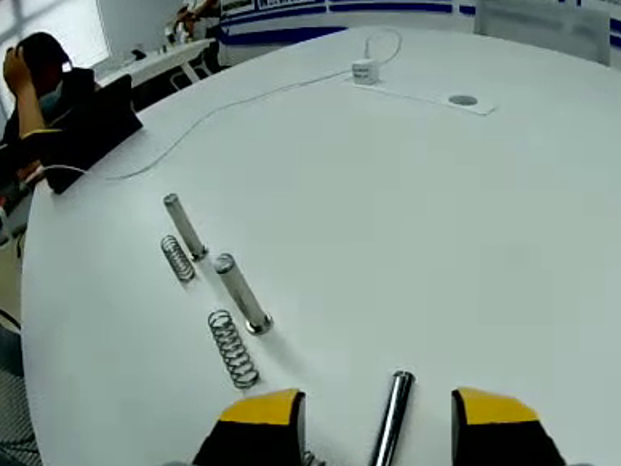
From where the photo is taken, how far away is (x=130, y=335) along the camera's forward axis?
0.220 m

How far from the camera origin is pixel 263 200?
0.307 metres

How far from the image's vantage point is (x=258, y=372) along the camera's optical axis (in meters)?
0.177

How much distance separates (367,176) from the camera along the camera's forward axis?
301 millimetres

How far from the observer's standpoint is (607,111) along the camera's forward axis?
1.101 feet

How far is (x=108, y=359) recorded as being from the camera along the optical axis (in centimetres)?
20.7

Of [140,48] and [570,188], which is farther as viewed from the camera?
[140,48]

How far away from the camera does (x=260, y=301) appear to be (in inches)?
8.65

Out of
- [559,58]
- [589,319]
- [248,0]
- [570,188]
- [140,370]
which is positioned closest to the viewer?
[589,319]

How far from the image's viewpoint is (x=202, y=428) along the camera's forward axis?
6.27 inches

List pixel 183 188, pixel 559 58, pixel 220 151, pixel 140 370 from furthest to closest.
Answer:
pixel 559 58, pixel 220 151, pixel 183 188, pixel 140 370

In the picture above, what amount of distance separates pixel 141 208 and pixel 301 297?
0.805 ft

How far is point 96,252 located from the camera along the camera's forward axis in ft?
1.032

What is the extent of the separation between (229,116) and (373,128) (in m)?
0.257

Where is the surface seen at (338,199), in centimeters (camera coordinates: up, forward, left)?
(2.8, 28.4, -2.3)

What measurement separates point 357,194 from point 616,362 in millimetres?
233

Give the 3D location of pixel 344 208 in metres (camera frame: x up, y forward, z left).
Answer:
(0.019, 0.272, -0.028)

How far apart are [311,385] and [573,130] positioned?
1.317 ft

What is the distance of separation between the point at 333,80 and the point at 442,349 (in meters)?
0.507

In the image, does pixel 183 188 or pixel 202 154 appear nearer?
pixel 183 188

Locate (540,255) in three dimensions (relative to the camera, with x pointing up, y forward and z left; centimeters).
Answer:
(-1.5, 19.0, -15.4)

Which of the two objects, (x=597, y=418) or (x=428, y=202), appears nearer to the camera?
(x=597, y=418)

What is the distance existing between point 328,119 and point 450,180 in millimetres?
201
